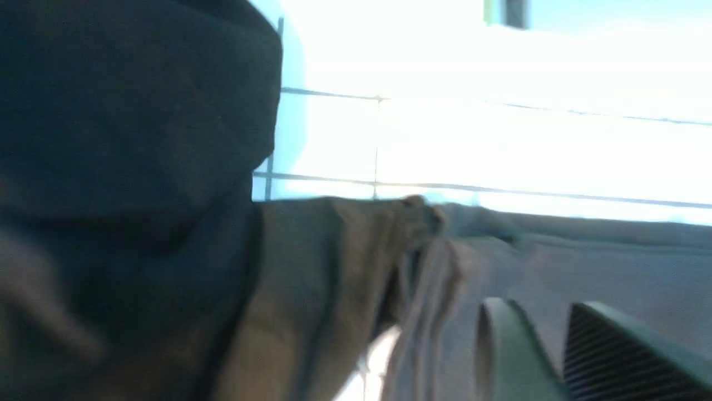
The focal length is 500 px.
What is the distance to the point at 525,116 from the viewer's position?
0.225m

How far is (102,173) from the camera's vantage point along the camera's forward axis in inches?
5.33

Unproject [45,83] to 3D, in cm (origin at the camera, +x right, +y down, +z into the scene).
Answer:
(-7.8, -3.1, 12.6)

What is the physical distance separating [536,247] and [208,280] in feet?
0.424

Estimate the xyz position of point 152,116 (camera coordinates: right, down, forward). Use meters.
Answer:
(-0.060, -0.026, 0.146)

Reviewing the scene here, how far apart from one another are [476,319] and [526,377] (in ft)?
0.392

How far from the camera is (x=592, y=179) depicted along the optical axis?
0.223 m

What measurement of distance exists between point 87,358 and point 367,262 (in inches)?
3.98

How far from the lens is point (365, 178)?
216 mm

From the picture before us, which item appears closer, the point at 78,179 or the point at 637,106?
the point at 78,179

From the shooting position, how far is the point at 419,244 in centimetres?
19.7

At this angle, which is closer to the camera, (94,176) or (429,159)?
(94,176)

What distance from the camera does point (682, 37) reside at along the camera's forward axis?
0.238m

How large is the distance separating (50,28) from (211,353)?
4.42 inches

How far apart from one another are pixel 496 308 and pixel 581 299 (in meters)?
0.114

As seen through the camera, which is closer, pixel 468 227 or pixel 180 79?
pixel 180 79

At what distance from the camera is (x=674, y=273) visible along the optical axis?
0.681 feet

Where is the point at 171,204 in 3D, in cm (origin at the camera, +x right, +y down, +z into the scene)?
(-5.6, -0.1, 15.1)

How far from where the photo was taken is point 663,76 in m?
0.234

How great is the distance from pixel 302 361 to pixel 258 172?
80 mm

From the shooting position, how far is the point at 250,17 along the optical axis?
184mm
